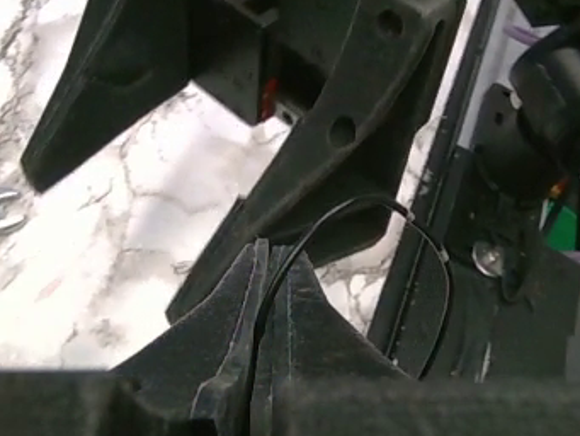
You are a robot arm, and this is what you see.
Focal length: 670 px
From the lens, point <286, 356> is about 8.5 cm away.
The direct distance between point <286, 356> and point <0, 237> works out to 34.4 cm.
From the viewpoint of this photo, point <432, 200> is 50.9 cm away.
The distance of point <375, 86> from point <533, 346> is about 34.9 cm.
